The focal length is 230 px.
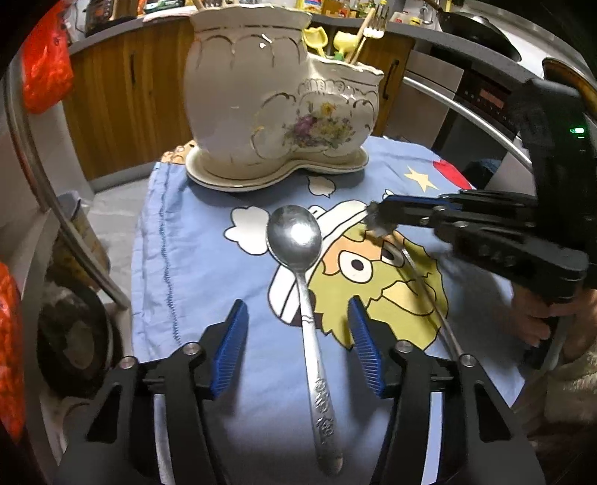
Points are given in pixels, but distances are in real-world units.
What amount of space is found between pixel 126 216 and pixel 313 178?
0.940m

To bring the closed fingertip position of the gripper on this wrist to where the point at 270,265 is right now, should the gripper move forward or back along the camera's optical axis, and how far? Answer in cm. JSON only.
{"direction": "forward", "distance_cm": 2.1}

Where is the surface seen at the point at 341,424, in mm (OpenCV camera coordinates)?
(23, 95, 93)

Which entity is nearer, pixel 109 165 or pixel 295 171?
pixel 295 171

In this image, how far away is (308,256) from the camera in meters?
0.156

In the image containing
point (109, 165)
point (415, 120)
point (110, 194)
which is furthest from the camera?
point (110, 194)

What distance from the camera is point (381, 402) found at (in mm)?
103

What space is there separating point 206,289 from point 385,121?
75.3cm

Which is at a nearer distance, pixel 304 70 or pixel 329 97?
pixel 304 70

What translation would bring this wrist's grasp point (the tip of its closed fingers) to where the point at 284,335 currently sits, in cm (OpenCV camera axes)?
(-0.8, 1.5, -0.8)

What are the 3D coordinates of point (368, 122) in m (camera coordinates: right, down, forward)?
(0.060, -0.107, 0.172)

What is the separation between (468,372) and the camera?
53 mm

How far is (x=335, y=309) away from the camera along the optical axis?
0.139 metres

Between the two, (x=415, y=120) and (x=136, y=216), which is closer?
(x=415, y=120)

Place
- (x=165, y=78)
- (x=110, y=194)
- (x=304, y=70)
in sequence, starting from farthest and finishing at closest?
(x=110, y=194) → (x=165, y=78) → (x=304, y=70)

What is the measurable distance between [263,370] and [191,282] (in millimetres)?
69

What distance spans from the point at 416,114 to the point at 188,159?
0.632 metres

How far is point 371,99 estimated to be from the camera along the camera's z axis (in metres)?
0.156

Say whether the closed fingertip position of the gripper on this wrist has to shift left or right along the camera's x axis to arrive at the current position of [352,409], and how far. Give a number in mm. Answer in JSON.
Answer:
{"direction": "right", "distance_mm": 30}

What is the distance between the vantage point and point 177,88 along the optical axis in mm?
671

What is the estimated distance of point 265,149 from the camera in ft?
0.509

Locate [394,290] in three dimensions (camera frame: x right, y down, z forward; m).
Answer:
(0.069, 0.032, 0.154)

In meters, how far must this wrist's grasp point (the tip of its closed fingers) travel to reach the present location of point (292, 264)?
0.031

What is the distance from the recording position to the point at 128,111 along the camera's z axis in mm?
631

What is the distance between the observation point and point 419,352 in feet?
0.227

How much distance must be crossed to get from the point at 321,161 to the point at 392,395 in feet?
0.627

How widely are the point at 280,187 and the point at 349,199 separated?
66 millimetres
